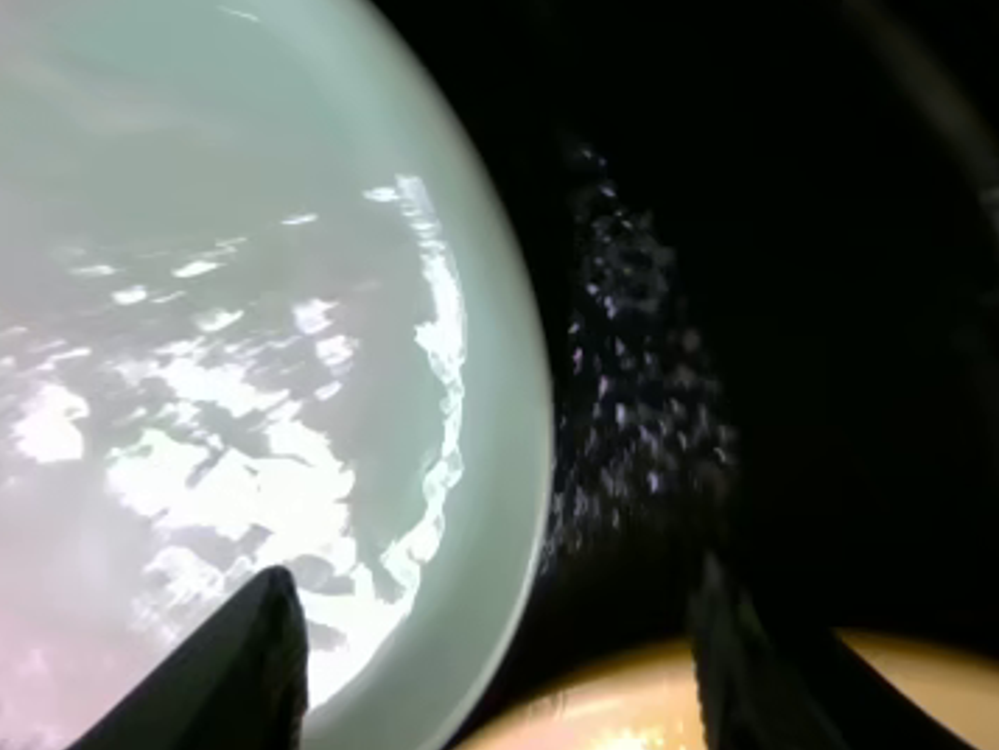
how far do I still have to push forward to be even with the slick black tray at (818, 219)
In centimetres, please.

7.1cm

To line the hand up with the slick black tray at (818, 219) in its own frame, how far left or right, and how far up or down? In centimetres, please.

right by 5.6cm, up by 2.1cm

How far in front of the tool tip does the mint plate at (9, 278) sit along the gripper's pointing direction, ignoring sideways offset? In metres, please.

0.070m

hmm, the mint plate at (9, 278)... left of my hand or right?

left

